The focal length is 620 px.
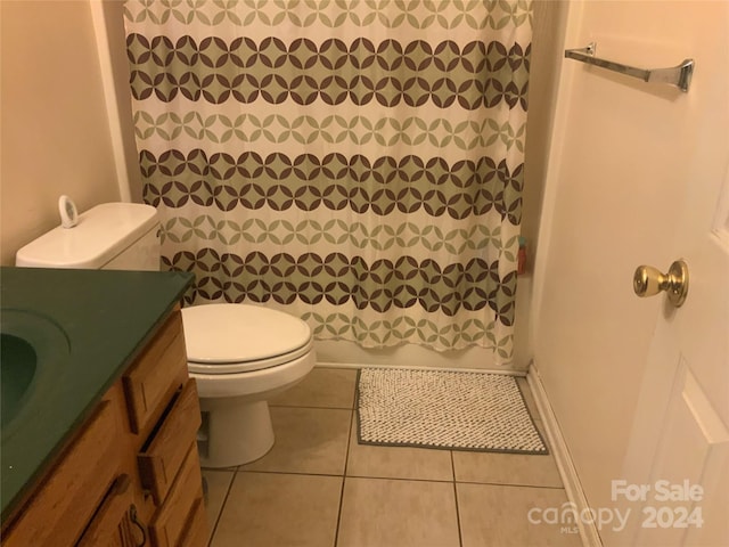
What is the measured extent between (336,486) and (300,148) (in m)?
1.07

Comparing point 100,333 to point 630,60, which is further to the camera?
point 630,60

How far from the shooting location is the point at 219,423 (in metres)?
1.88

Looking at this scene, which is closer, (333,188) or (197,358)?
(197,358)

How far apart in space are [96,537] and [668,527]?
853 millimetres

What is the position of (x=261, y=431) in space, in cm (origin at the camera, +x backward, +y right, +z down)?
(-194, -32, 49)

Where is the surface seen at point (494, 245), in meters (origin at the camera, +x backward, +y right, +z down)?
(-2.14, 0.45, -0.10)

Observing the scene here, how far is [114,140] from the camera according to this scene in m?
2.05

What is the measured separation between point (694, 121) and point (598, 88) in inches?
24.2

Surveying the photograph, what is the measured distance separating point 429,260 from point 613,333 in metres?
0.80

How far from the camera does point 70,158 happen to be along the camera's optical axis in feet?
5.88

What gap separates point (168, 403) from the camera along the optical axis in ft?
3.66

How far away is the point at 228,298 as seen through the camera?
7.41 feet

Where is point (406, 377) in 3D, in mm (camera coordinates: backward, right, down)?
(-2342, 157, 394)

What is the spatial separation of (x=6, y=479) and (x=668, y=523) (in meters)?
0.93

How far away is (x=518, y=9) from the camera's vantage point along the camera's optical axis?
1835 mm

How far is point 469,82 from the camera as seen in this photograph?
1.92m

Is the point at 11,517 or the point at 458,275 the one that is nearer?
the point at 11,517

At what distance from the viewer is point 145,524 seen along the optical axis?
1.02m

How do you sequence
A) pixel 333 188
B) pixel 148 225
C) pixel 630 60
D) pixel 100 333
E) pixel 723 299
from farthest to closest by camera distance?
pixel 333 188 > pixel 148 225 > pixel 630 60 > pixel 100 333 > pixel 723 299

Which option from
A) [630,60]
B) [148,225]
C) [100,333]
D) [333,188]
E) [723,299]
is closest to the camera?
[723,299]

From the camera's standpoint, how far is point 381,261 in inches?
85.8

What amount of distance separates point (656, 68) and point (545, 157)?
2.85 feet
